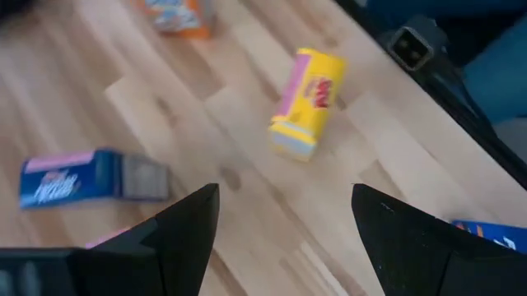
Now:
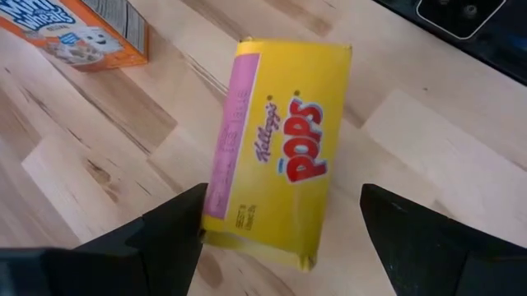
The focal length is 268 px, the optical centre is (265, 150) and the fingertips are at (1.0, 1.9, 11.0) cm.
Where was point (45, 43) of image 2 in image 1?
[154, 12]
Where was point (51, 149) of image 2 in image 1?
[129, 85]
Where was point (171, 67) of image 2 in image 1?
[226, 47]
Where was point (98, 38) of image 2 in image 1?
[188, 17]
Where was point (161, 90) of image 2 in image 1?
[217, 61]
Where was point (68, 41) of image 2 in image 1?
[168, 15]
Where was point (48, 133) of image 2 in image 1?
[127, 73]
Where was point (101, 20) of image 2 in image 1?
[198, 7]
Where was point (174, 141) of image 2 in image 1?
[221, 95]
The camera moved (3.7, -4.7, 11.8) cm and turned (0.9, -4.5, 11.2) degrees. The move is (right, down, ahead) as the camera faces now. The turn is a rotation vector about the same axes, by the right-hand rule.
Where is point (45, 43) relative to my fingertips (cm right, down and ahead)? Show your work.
Same point in image 1: (154, 12)
Lens distortion: small
Without the rotation = (154, 12) rotated by (-0.9, 4.5, -11.2) degrees = (155, 43)
Parallax in x = 155 - 45 = 110 px
Pixels from centre = 155 - 265 = -110 px
Depth = (focal length * move right - pixels from centre * move ahead) / parallax = (268 * 3.7 - (-110) * 11.8) / 110 = (991.6 - (-1298)) / 110 = 2289.6 / 110 = 20.8 cm
Right of the camera ~ -17.3 cm
Down from the camera ~ -8.5 cm
From the fingertips = (right, down, depth) - fingertips = (-17.3, -8.5, 20.8) - (1.0, 1.9, 11.0) = (-18.3, -10.4, 9.8) cm
Between the fingers? no
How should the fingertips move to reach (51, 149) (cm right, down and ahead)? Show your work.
Same point in image 1: (129, 85)
Lens distortion: small
Without the rotation = (129, 85) rotated by (-0.9, 4.5, -11.2) degrees = (146, 116)
Parallax in x = 146 - 51 = 95 px
Pixels from centre = 146 - 265 = -119 px
Depth = (focal length * move right - pixels from centre * move ahead) / parallax = (268 * 3.7 - (-119) * 11.8) / 95 = (991.6 - (-1404.2)) / 95 = 2395.8 / 95 = 25.2 cm
Right of the camera ~ -20.4 cm
Down from the camera ~ -0.1 cm
From the fingertips = (right, down, depth) - fingertips = (-20.4, -0.1, 25.2) - (1.0, 1.9, 11.0) = (-21.4, -2.0, 14.2) cm
Between the fingers? no
